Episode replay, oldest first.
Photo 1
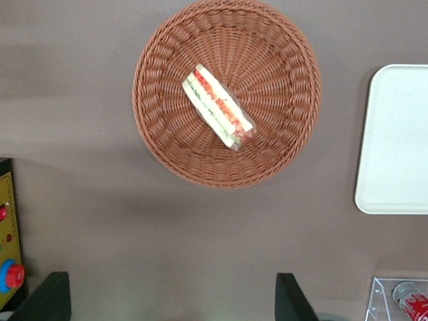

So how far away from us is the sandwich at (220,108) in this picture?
51.0 centimetres
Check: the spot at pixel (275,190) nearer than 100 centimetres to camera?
yes
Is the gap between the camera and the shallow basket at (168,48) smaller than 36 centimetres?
no
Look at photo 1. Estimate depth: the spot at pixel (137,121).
55.6 centimetres
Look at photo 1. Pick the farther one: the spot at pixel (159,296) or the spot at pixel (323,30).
the spot at pixel (159,296)
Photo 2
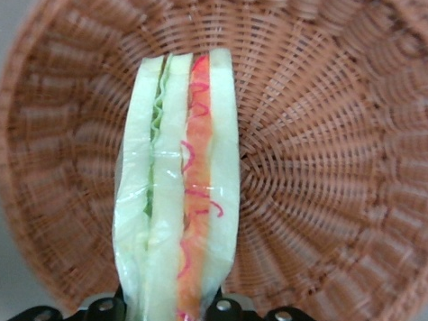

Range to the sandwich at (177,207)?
13.5 centimetres
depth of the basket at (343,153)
24.0 centimetres
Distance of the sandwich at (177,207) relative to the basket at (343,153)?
14.8 centimetres
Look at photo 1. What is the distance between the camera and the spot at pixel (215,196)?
64.8 centimetres
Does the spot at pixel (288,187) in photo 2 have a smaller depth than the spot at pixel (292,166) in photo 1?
yes
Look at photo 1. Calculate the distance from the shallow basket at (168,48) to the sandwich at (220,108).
13.7 centimetres
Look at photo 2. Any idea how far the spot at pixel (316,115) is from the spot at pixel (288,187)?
5.4 centimetres
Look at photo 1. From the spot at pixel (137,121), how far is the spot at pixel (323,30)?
33.5 centimetres
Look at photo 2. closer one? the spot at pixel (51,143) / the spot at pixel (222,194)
the spot at pixel (222,194)
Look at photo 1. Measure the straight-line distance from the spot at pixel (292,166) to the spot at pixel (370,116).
15.7 centimetres
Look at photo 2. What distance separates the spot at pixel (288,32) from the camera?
22.5 centimetres
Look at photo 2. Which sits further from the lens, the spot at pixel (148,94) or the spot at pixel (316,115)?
the spot at pixel (316,115)
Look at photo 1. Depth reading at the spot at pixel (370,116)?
61.1 centimetres
